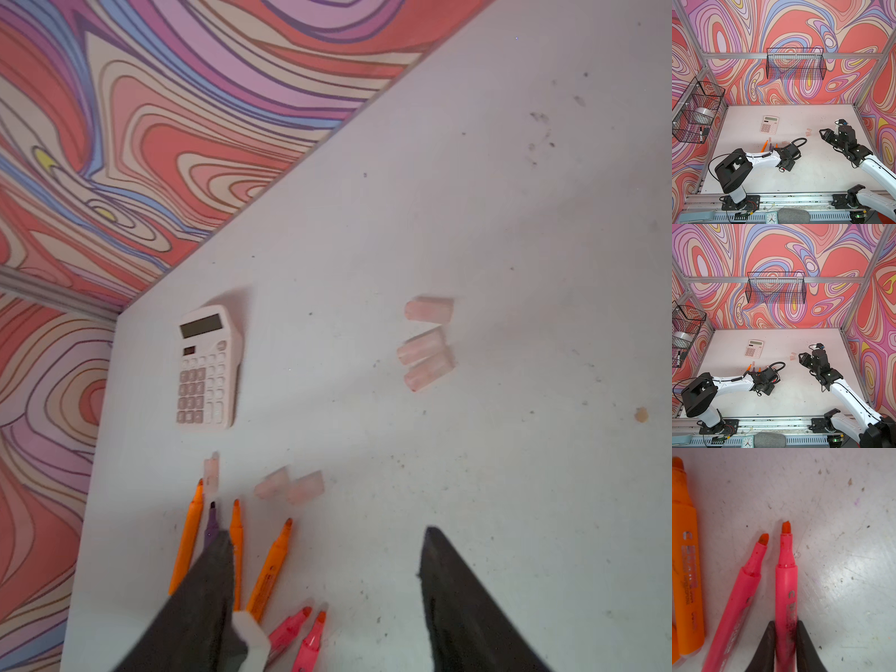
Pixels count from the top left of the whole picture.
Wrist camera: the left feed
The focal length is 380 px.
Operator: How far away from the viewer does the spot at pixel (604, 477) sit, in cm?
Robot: It's about 22.3 centimeters away.
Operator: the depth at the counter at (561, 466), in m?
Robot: About 0.237 meters from the camera.
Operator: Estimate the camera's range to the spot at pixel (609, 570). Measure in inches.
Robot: It's roughly 8.3 inches from the lens.
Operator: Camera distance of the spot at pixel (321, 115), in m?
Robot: 0.501 meters.
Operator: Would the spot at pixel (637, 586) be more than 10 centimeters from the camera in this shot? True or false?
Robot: true
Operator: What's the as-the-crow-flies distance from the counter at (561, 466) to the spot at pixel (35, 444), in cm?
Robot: My estimate is 82.8 centimeters.
